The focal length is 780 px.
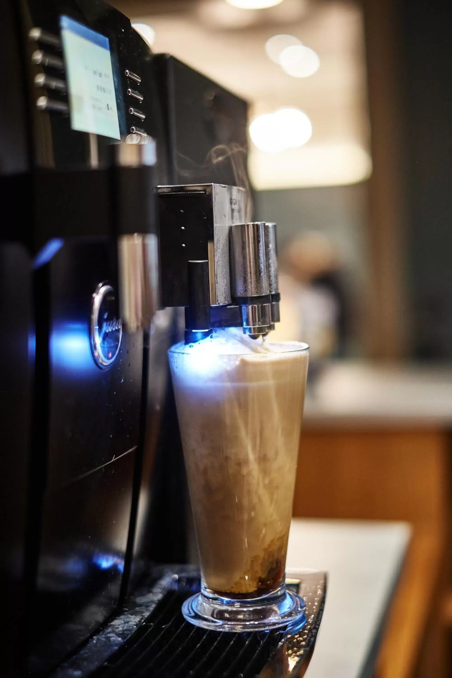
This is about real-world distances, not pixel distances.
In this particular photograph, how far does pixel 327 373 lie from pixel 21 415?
2623 millimetres

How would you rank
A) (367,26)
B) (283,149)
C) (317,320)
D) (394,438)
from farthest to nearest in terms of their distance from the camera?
(283,149) > (367,26) > (317,320) > (394,438)

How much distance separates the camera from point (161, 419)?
72cm

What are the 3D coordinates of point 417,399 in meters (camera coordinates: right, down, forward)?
(0.58, 0.18, 2.37)

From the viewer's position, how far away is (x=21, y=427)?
489mm

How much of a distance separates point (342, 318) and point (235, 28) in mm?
1466

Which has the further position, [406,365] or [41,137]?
[406,365]

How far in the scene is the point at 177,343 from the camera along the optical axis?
73 cm

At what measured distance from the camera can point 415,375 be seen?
3.02 metres

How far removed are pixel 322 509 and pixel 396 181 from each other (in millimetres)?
1804

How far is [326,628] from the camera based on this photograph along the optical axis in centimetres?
68

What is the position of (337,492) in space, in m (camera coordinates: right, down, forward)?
(0.32, 0.44, 2.24)

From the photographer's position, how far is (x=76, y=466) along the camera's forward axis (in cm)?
54

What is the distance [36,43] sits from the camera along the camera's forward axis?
0.48 metres

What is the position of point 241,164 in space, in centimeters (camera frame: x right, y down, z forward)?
(2, -19, 84)

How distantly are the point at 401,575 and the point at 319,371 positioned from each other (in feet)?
5.78

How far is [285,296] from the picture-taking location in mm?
2773

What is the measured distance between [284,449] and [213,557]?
0.11m

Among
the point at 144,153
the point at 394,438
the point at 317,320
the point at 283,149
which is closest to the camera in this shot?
the point at 144,153

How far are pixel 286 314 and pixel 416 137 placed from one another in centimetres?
145

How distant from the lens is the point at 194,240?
1.91ft

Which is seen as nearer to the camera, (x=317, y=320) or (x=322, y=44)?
(x=317, y=320)

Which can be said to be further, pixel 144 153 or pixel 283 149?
pixel 283 149
